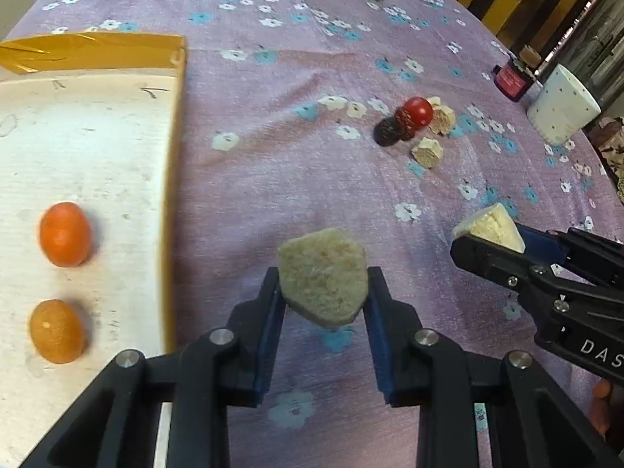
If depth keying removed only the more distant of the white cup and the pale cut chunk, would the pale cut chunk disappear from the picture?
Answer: no
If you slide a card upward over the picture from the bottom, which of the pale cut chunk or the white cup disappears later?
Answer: the white cup
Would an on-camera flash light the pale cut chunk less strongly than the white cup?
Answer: no
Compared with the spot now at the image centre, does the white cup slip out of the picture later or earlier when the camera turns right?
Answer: later
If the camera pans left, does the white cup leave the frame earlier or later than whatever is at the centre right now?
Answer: earlier
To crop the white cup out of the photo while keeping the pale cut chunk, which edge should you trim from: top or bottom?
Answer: top
